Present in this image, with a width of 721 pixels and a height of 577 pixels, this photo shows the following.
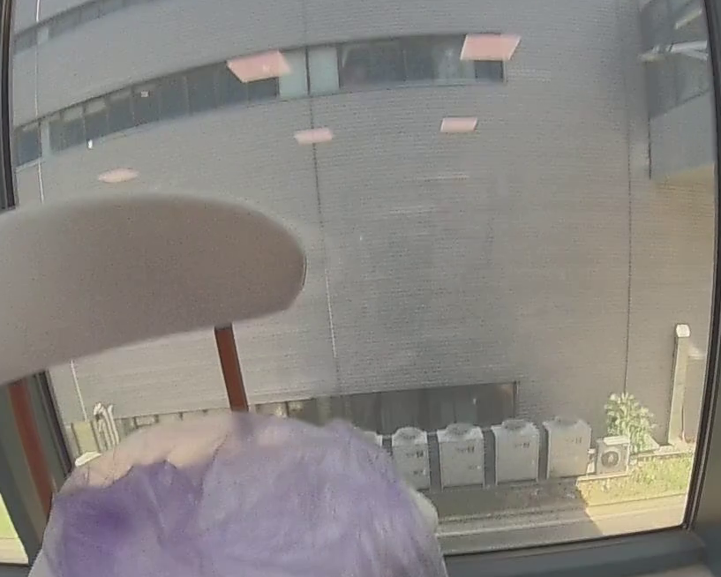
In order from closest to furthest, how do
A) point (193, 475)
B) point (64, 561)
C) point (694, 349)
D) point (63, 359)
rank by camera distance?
point (64, 561) → point (193, 475) → point (63, 359) → point (694, 349)

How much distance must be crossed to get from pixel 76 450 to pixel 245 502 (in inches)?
30.63

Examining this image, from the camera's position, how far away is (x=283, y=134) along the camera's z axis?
0.86 meters

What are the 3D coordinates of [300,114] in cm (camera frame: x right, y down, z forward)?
(-11.1, -31.9, 85.6)

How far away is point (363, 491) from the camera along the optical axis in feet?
1.30

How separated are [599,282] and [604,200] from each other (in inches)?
6.15

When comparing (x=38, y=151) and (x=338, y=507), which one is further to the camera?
(x=38, y=151)

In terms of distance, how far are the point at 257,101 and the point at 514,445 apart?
823mm

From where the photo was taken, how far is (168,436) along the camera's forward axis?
510 millimetres

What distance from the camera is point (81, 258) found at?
1.757ft

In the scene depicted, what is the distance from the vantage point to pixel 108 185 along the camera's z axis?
897mm

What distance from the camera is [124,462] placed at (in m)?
0.41

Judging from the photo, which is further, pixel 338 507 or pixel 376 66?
pixel 376 66

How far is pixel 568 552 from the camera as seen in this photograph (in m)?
0.77

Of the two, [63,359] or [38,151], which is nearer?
[63,359]

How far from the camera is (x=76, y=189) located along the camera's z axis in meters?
0.90

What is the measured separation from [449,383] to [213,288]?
474mm

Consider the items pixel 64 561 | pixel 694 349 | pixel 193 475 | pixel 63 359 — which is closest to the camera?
pixel 64 561

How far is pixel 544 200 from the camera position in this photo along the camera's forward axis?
0.82 m

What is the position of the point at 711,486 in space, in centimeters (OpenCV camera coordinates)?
(71.7, 36.3, 70.5)

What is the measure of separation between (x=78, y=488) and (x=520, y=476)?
79.5 centimetres

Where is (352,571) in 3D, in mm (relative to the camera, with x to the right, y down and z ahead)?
(-10, 196, 282)

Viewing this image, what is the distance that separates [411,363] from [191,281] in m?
0.44
